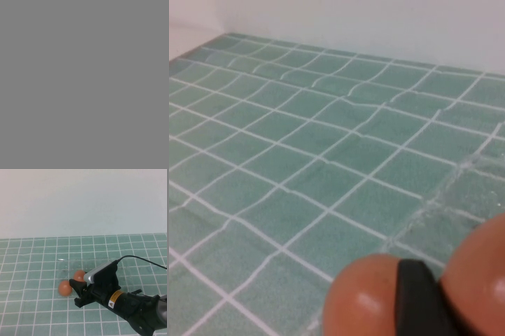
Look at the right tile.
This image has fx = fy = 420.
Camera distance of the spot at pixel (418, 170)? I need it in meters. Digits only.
0.277

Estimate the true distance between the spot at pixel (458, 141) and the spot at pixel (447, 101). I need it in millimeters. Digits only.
55

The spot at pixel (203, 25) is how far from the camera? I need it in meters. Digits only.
0.643

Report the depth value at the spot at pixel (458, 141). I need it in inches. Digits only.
11.6

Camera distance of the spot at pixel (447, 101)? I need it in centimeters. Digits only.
33.8

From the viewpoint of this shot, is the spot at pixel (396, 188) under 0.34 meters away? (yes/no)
yes

